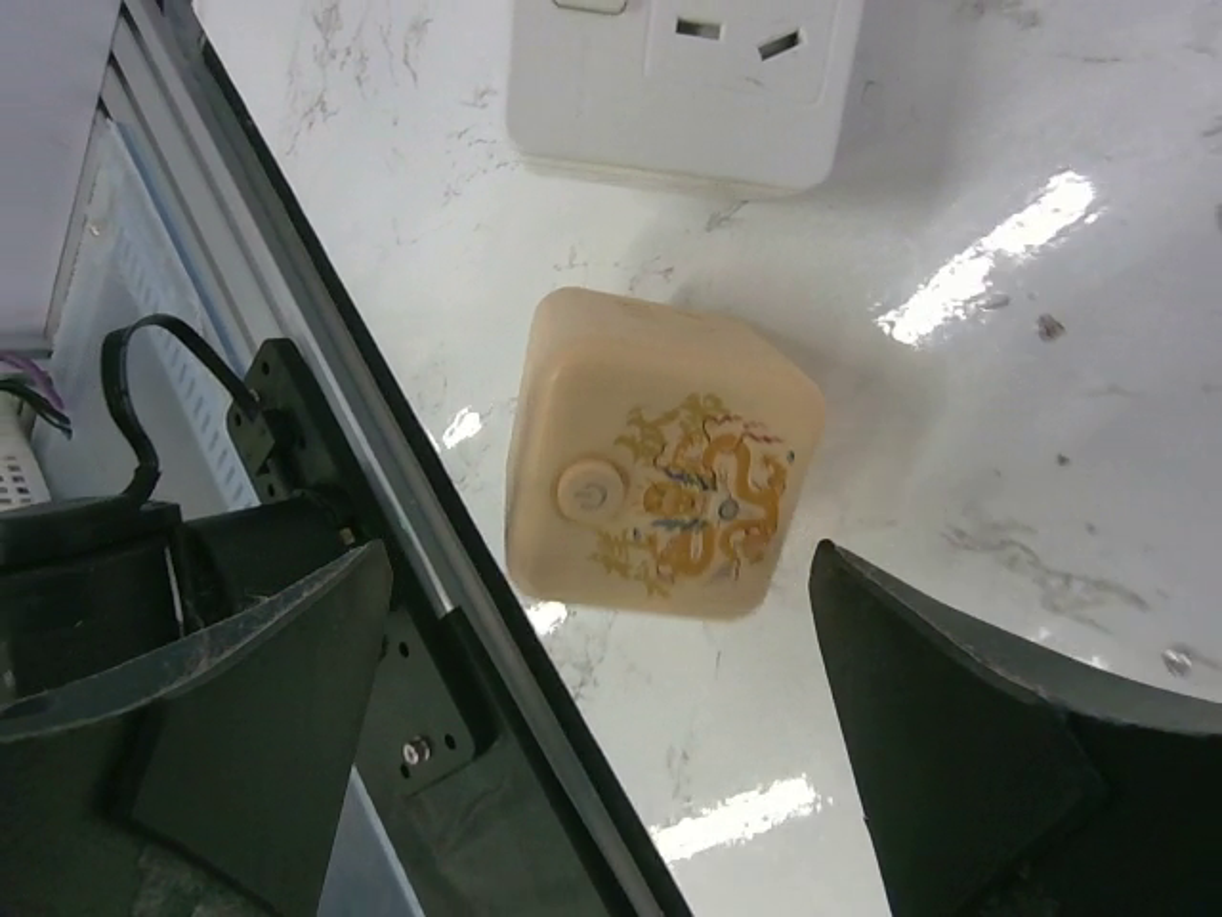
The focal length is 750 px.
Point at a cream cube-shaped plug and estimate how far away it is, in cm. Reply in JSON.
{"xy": [659, 457], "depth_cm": 14.2}
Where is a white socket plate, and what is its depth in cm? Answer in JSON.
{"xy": [669, 86], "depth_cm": 12.5}
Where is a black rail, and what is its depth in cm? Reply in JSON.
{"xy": [547, 742], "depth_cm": 27.5}
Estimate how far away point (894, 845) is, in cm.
10.8
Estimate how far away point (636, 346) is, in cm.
13.7
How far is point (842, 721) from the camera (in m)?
0.13
